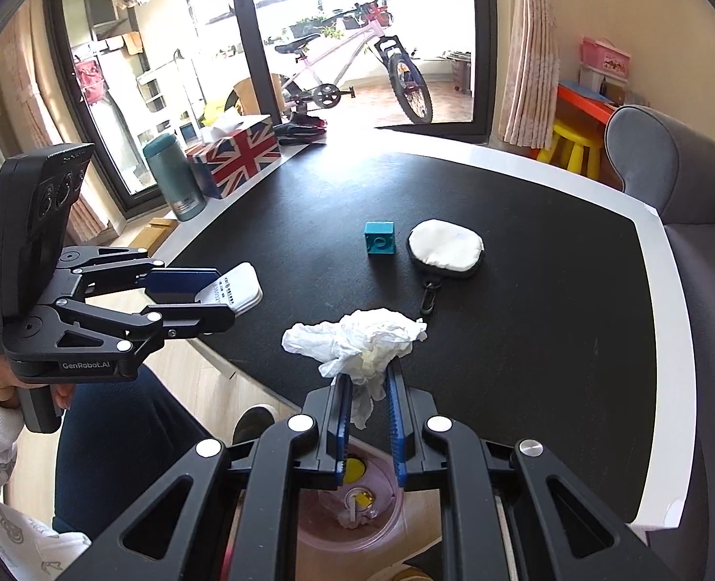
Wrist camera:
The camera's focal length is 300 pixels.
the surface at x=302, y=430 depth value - 7.4 cm
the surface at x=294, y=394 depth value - 24.7 cm
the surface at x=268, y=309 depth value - 31.0 cm
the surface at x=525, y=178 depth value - 41.5 cm
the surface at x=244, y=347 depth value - 28.4 cm
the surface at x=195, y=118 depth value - 221.9 cm
